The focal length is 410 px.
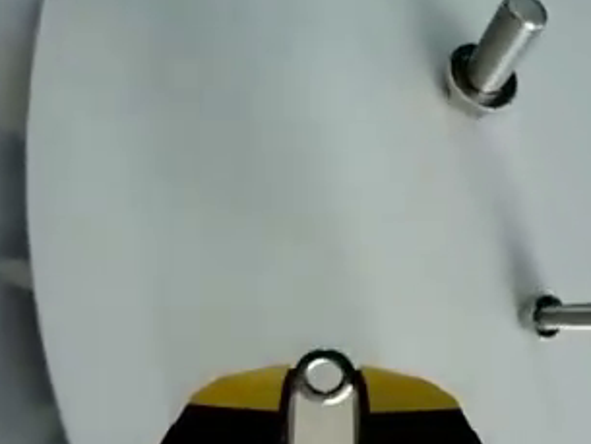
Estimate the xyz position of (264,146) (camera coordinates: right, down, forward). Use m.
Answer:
(-0.014, -0.033, 0.179)

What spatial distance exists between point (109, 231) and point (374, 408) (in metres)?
0.14

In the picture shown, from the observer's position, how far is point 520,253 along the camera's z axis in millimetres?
161

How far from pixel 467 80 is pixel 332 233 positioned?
0.09 meters

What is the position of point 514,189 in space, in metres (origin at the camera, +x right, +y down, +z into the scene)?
(0.099, -0.014, 0.167)

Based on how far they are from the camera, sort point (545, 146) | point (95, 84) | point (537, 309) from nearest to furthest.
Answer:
point (537, 309) < point (545, 146) < point (95, 84)

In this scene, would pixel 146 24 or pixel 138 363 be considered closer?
pixel 138 363

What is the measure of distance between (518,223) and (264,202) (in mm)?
112

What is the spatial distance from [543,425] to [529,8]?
172mm

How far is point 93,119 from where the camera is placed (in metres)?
0.19

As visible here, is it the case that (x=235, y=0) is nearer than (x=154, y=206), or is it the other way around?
(x=154, y=206)

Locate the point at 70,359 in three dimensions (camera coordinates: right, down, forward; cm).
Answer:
(-10.5, 6.6, 16.5)

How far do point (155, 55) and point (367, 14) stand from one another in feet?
0.37

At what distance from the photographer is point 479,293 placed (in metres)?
0.16

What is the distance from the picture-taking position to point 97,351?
0.17 metres

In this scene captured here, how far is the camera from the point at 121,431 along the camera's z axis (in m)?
0.16

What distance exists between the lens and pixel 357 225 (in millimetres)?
169

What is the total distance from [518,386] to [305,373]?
0.10 metres

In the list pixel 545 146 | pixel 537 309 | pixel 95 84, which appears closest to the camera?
pixel 537 309

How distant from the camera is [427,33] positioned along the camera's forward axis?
18.6cm

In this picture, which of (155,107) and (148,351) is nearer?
(148,351)

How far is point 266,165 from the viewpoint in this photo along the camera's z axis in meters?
0.18

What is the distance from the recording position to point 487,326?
0.16 meters
